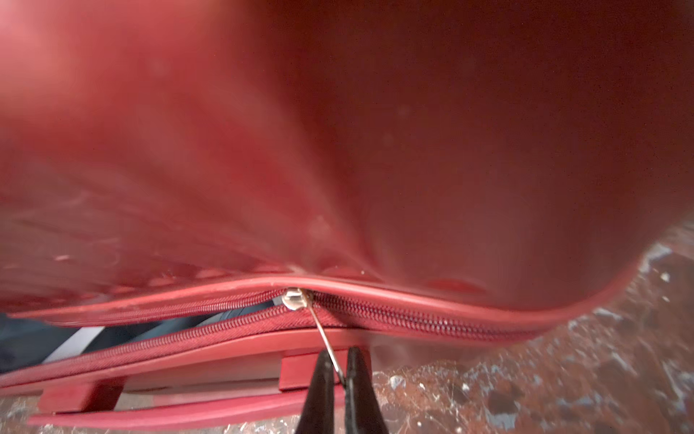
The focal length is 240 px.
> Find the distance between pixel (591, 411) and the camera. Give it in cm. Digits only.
15.3
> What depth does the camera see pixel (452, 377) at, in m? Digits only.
0.180
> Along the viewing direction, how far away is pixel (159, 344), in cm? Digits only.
10.0
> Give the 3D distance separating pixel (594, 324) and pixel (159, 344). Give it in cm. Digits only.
26.5
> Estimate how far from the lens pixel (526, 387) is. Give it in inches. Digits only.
6.5
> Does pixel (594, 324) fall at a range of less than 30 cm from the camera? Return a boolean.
true
